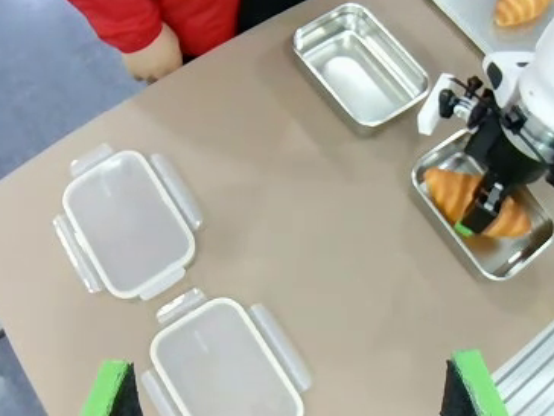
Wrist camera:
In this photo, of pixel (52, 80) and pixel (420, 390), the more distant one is pixel (52, 80).
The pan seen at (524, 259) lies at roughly 64 cm from the camera.
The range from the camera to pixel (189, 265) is 69 cm.
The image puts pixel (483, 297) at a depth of 67 cm.
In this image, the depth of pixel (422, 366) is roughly 65 cm.
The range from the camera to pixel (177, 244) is 70 cm.
